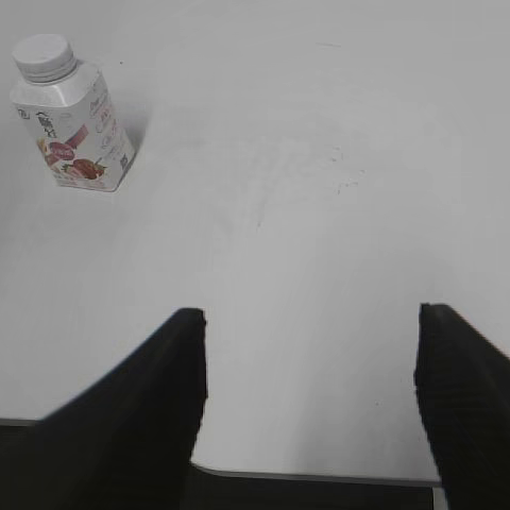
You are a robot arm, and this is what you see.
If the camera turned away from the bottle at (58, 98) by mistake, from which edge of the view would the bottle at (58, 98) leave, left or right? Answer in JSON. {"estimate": "left"}
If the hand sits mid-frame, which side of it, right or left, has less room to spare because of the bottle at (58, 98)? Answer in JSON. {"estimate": "left"}
